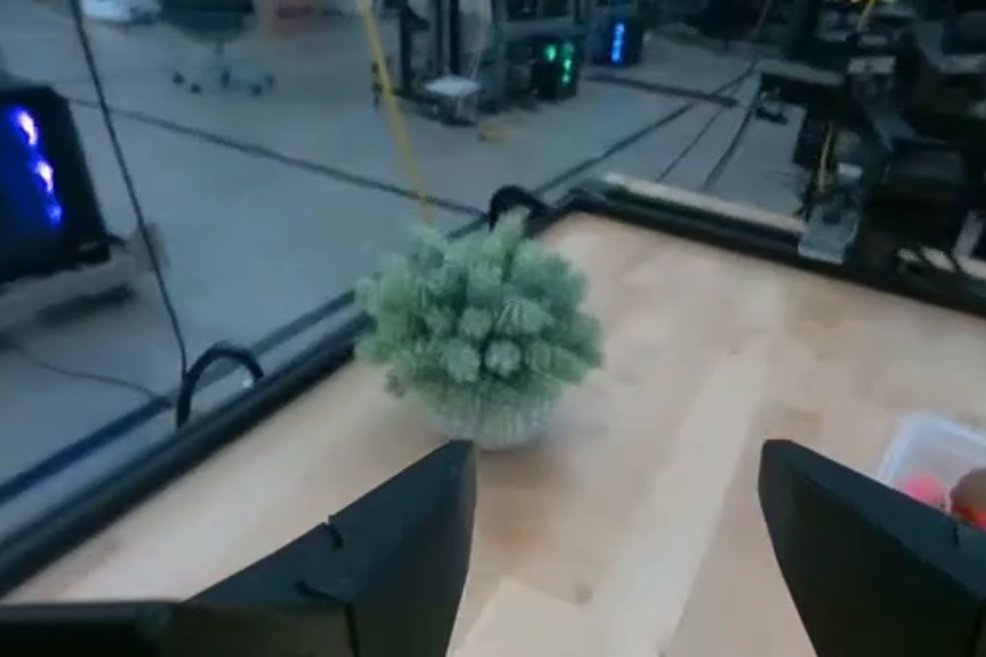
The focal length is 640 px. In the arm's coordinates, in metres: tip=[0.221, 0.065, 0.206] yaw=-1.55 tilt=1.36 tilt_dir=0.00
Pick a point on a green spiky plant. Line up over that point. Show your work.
Green spiky plant: pixel (484, 339)
Where the gripper would land: below the picture
Error right in the picture ≈ -0.045 m
Error up in the picture ≈ 0.227 m
Picture right, in the arm's axes = (cos(yaw), sin(yaw)) = (cos(-1.55), sin(-1.55)) = (0.021, -1.000)
Picture up, in the arm's axes = (-sin(yaw), cos(yaw)) = (1.000, 0.021)
Move = error right × picture right + error up × picture up = -0.045 × (0.021, -1.000) + 0.227 × (1.000, 0.021) = (0.226, 0.050) m
Target = tip + move = (0.221, 0.065) + (0.226, 0.050) = (0.447, 0.115) m
Length of the move = √(0.226² + 0.050²) = 0.231 m
Lined up before the move (within 0.02 m)? 0.231 ≥ 0.02, so no
